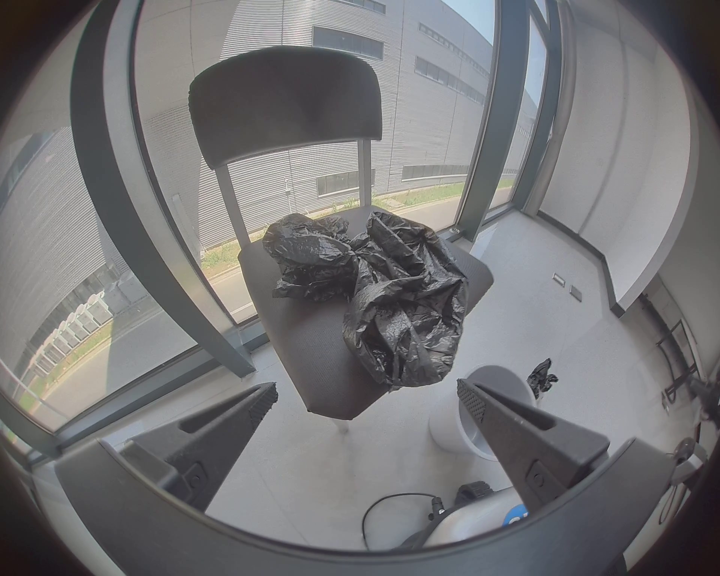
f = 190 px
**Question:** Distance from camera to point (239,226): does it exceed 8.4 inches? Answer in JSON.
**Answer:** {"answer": true}

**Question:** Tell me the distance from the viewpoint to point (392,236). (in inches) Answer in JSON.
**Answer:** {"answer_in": 11.5}

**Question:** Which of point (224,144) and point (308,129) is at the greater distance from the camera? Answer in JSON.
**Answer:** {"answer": "point (308,129)"}

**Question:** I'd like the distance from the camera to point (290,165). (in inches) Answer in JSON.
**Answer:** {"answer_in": 14.3}

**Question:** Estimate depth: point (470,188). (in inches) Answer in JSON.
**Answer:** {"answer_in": 41.8}

